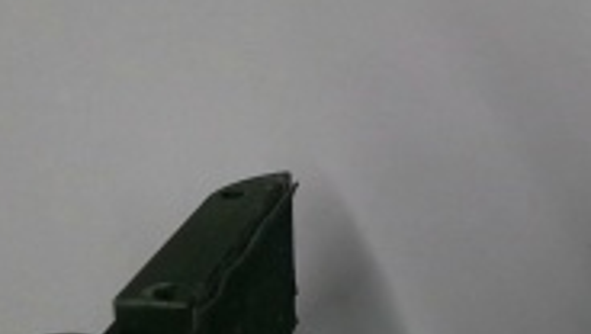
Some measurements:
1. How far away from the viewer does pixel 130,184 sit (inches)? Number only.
5.0
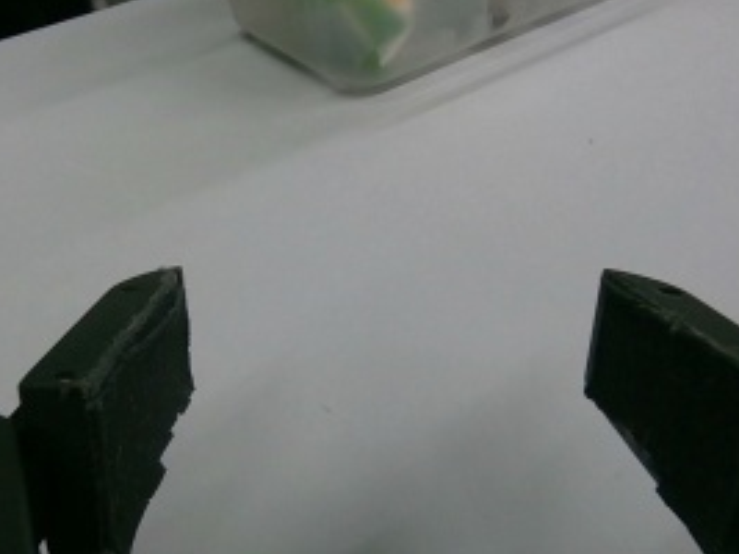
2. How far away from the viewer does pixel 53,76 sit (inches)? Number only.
12.9
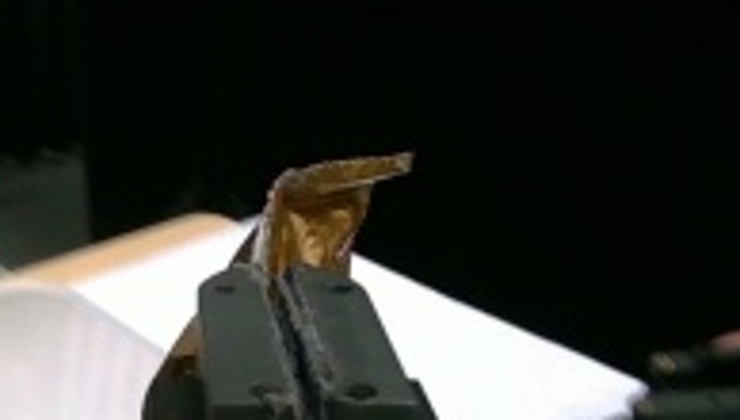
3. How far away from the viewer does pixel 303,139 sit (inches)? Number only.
66.2
